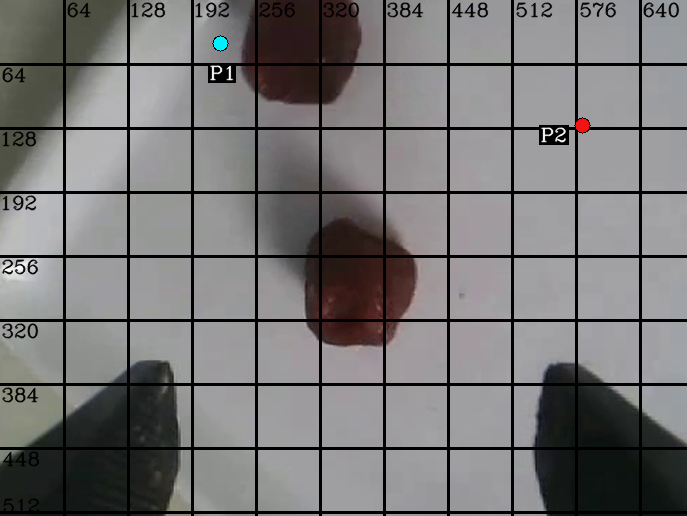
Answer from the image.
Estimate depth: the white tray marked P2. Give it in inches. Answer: approximately 5.8 in
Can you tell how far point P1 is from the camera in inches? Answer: approximately 6.3 in
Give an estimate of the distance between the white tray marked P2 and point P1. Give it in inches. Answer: approximately 3.3 in
